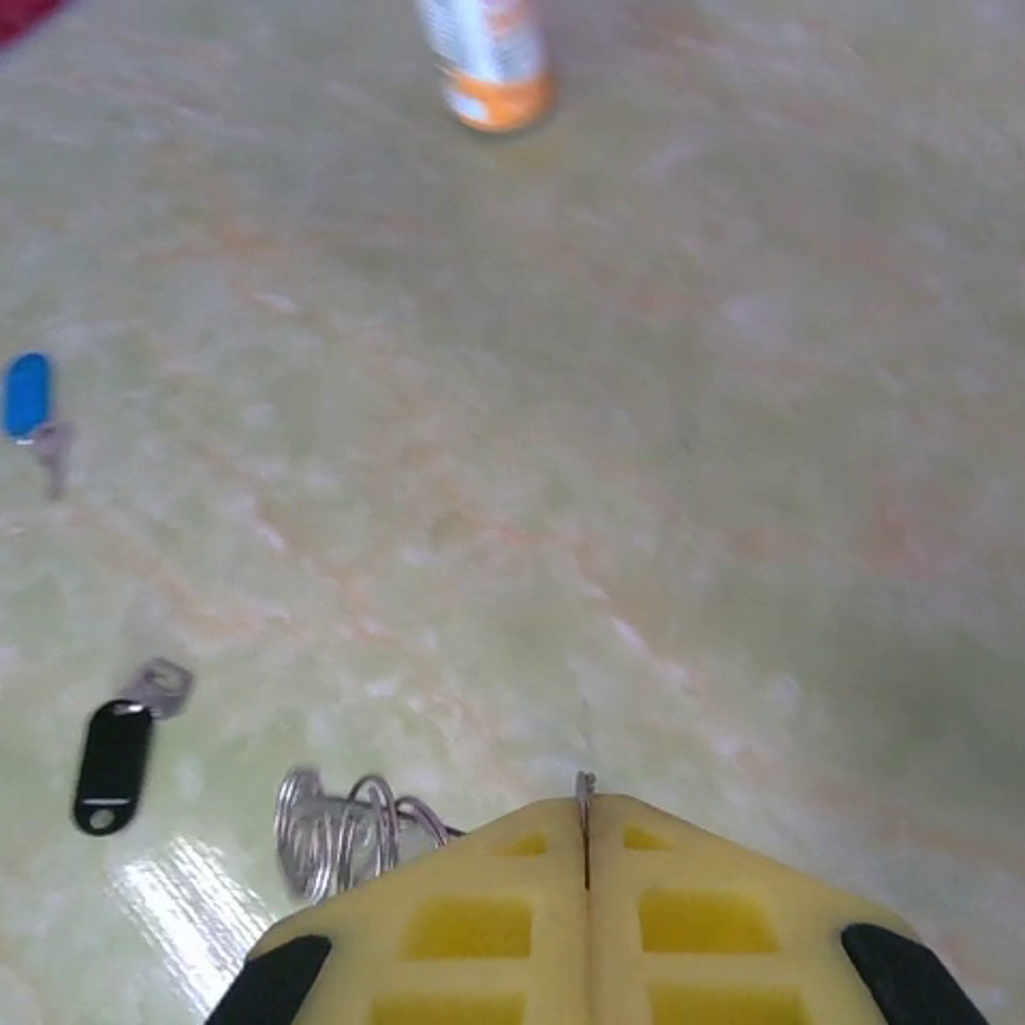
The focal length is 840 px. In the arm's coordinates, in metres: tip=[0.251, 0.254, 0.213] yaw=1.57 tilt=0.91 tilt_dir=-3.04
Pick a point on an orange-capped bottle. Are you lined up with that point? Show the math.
Orange-capped bottle: pixel (485, 41)
Going straight down, the gripper lands at: (665, 902)
Gap right in the picture ≈ -0.054 m
Gap up in the picture ≈ 0.348 m
Picture right, in the arm's axes = (cos(yaw), sin(yaw)) = (cos(1.57), sin(1.57)) = (0.001, 1.000)
Picture up, in the arm's axes = (-sin(yaw), cos(yaw)) = (-1.000, 0.001)
Move = gap right · picture right + gap up · picture up = -0.054 · (0.001, 1.000) + 0.348 · (-1.000, 0.001) = (-0.348, -0.054) m
New position = tip + move = (0.251, 0.254) + (-0.348, -0.054) = (-0.097, 0.200) m
Length of the move = √((-0.348)² + (-0.054)²) = 0.352 m
Lined up (within 0.02 m)? 0.352 ≥ 0.02, so no
